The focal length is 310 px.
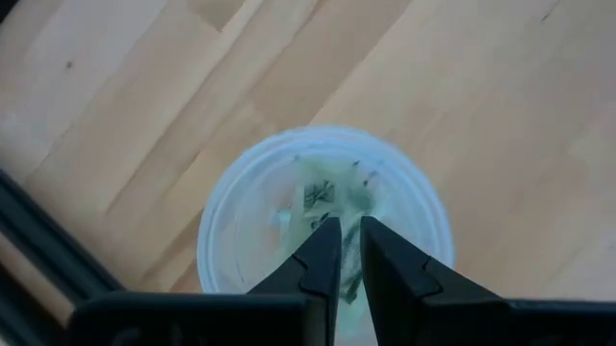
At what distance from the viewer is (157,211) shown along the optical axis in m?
0.225

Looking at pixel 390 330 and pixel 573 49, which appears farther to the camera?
pixel 573 49

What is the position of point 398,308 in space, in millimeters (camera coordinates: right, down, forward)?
(19, 28, 66)

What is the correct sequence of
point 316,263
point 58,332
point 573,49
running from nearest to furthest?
point 316,263
point 573,49
point 58,332

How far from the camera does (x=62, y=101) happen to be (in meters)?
0.234

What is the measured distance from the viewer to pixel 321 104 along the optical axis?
215mm

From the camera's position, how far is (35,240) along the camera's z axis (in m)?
0.216

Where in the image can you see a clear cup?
(322, 207)

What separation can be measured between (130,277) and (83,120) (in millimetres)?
123

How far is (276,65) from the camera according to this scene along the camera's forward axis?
219mm

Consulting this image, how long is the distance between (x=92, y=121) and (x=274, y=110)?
0.456 feet

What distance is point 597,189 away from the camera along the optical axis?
7.74 inches

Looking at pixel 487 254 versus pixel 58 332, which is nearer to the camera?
pixel 487 254

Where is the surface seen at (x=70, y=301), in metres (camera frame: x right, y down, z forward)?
(-0.165, 0.086, 0.212)

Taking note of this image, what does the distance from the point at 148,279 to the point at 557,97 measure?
30.6 centimetres

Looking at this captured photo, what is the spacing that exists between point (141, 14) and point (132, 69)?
0.042m

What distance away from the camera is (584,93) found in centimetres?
19.9

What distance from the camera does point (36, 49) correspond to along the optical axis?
0.237 meters
